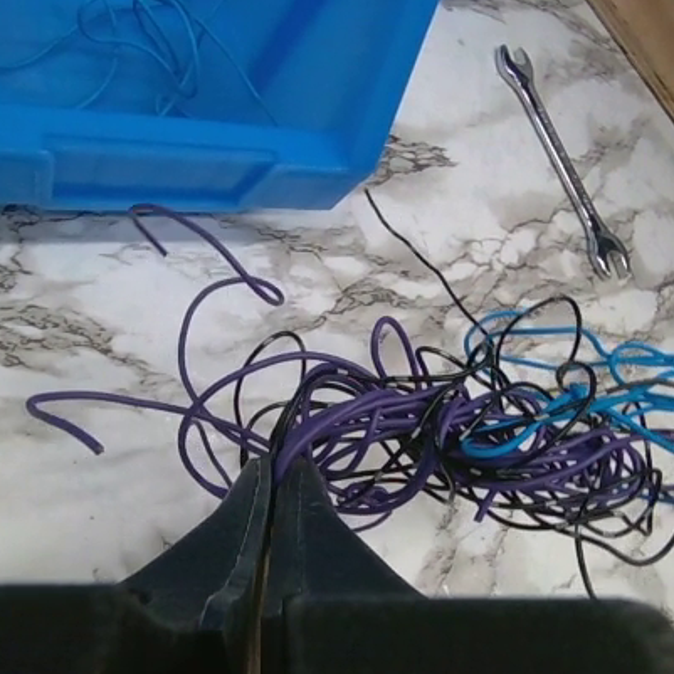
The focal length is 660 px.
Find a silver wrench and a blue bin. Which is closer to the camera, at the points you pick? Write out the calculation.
Silver wrench: pixel (607, 254), depth ≈ 38.0 cm
Blue bin: pixel (194, 98), depth ≈ 26.8 cm
Compare the depths: 26.8 < 38.0
Closer to the camera: blue bin
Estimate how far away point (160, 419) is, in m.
0.236
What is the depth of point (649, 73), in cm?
44.6
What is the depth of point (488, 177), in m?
0.351
